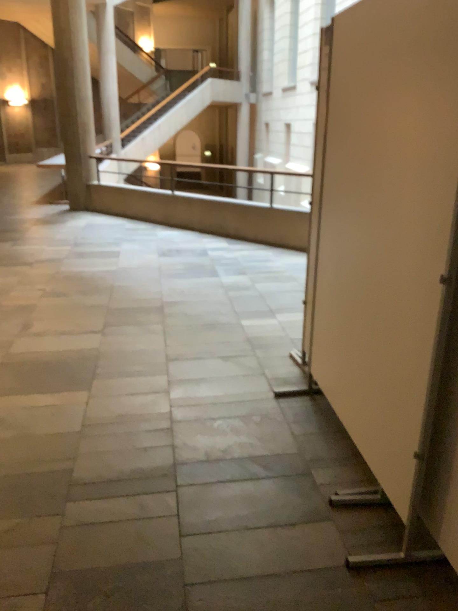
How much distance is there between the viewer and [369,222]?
78.5 inches

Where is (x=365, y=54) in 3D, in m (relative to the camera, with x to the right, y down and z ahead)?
(0.52, -0.96, 1.98)

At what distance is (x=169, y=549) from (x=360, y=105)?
1847 mm

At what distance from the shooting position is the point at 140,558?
1.84m

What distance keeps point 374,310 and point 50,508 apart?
4.98 ft

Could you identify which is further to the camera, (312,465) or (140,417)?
(140,417)

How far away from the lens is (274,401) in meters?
2.89

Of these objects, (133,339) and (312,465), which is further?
(133,339)

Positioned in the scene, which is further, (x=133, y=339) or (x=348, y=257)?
(x=133, y=339)

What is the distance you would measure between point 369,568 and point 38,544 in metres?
1.21

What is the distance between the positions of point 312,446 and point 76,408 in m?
1.28

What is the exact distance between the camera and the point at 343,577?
5.78 ft

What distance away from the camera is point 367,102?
77.6 inches

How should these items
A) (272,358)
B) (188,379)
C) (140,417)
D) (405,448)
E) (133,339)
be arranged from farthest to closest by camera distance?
(133,339) → (272,358) → (188,379) → (140,417) → (405,448)

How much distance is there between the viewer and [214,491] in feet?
7.15

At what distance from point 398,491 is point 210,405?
48.4 inches

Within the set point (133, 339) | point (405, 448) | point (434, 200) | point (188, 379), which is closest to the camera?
point (434, 200)

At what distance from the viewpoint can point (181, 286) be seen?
484cm

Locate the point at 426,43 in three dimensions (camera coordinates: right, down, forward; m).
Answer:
(0.59, -0.78, 1.53)

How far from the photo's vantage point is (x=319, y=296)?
270 centimetres

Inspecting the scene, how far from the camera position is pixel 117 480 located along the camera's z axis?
7.37 ft

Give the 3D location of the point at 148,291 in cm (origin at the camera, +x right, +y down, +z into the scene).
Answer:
(-75, -11, 469)

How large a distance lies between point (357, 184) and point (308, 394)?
1.32 m
